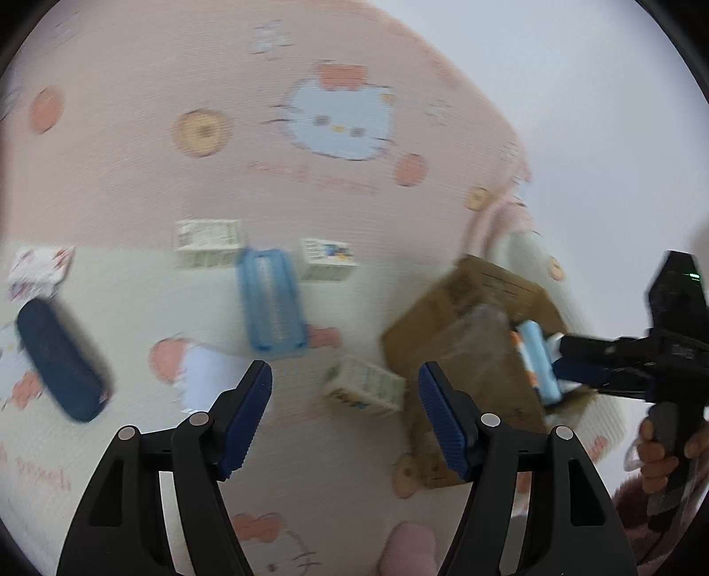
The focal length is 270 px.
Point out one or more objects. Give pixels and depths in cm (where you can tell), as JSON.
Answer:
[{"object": "small printed packet", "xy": [38, 270]}, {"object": "dark blue case", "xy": [58, 359]}, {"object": "cardboard box", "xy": [443, 319], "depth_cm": 29.3}, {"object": "blue slotted holder", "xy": [270, 306], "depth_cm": 32.9}, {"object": "white sheet", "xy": [208, 377], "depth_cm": 24.1}, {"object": "blanket", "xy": [133, 177], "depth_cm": 21.7}]

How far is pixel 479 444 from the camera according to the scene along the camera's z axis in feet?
0.221

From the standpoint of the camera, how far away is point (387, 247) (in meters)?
0.492

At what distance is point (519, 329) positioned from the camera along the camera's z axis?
40.7 centimetres

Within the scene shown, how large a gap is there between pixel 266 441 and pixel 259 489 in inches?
2.01

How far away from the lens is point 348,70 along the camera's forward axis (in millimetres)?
265

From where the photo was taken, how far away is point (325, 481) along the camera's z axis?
0.236 m

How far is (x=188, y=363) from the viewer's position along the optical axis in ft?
0.776

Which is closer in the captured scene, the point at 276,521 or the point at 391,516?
the point at 276,521

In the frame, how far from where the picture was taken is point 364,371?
0.292 m

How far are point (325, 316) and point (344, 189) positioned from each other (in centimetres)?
18.9

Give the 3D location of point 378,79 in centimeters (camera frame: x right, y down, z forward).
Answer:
(3.9, -29.9, 28.9)

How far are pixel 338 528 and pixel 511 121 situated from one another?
77.5 centimetres

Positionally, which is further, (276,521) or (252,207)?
(252,207)

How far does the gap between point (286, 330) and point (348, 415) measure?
126 mm

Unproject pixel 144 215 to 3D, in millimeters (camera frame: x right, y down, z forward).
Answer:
(-250, -97, 250)

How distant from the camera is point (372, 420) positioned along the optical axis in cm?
30.8

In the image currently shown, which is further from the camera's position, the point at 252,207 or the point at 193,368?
the point at 252,207
